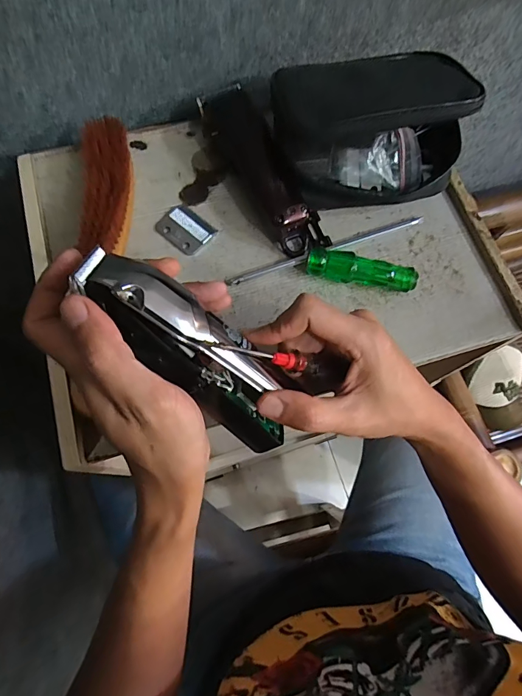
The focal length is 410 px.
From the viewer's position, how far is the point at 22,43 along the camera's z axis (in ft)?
1.09

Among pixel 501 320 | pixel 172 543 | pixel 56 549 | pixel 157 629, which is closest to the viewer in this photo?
pixel 172 543

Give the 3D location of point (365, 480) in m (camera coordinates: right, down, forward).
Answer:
(0.175, 0.221, 0.686)

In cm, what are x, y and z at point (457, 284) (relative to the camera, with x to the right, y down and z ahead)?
(17.4, -5.6, 36.2)

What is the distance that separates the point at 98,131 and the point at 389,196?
26.2 cm

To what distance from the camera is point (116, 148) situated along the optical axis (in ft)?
1.17

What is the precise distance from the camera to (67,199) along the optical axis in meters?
0.38

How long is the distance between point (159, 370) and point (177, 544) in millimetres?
103

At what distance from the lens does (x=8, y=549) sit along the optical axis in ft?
1.88

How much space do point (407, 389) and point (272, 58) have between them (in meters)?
0.35

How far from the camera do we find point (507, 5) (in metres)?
0.42

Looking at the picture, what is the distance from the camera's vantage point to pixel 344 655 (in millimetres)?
311

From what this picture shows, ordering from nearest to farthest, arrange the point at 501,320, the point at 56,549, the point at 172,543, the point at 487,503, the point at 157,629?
the point at 172,543
the point at 157,629
the point at 487,503
the point at 501,320
the point at 56,549

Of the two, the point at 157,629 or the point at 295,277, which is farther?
the point at 295,277

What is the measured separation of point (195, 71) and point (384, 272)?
0.27 metres

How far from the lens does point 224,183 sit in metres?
0.39

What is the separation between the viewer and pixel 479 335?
35.0 cm

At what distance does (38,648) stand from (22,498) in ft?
0.68

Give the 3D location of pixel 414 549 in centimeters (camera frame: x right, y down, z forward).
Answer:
(21.0, 27.7, 56.2)

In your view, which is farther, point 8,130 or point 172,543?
point 8,130

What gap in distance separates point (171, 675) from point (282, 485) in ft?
2.84

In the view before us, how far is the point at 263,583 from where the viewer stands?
542 millimetres

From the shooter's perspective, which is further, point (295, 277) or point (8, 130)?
point (8, 130)
